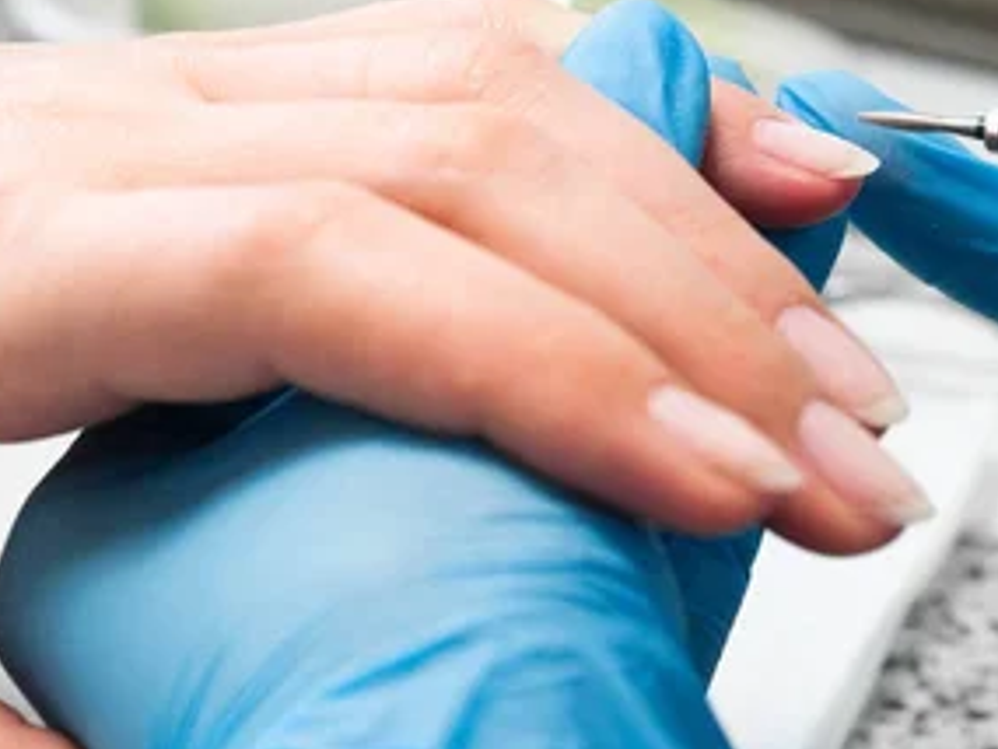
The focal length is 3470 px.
**Question:** For this image, determine the depth of the drill bit. Roughly is fine. Say it as you would aloud.
**Answer:** fifteen inches

